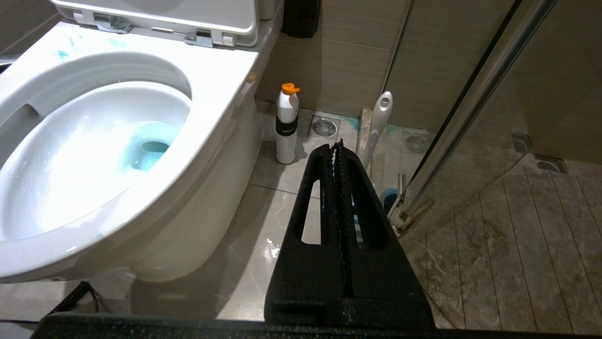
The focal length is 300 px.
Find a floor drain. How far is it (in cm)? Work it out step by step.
Pixel: (325, 126)
Endpoints: (310, 124), (338, 130)
Size in the image = √((338 − 310)² + (130 − 124)²) = 29 px
Real size ≈ 9.6 cm
Depth = focal length × real size / size in the image = 300 × 9.6 / 29 = 99.3 cm
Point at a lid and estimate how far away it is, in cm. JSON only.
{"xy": [226, 17], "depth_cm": 54.0}
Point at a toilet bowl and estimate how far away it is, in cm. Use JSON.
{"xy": [130, 127], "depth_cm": 64.6}
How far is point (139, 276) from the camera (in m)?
0.69
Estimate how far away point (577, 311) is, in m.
0.73
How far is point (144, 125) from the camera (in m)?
0.65
